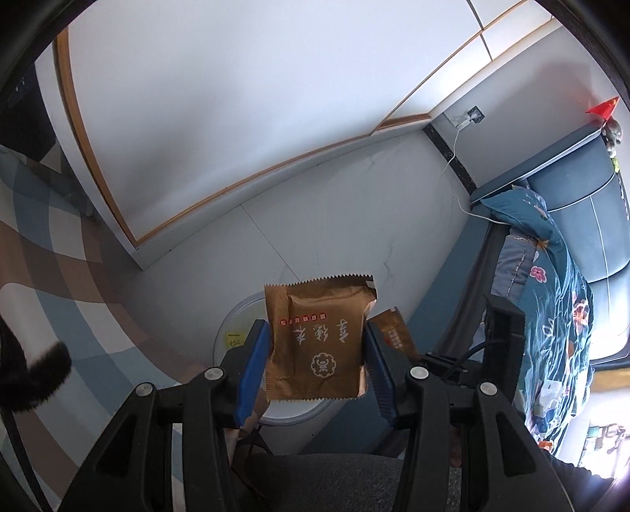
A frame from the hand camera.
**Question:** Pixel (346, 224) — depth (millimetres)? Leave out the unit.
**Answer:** 722

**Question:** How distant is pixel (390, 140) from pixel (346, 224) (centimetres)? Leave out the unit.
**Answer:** 59.8

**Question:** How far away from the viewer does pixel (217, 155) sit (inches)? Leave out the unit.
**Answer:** 13.0

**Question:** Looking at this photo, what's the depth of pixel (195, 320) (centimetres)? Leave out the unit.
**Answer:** 47.6

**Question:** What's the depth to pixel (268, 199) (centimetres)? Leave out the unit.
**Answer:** 63.1

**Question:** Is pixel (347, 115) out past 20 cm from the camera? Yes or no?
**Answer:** yes

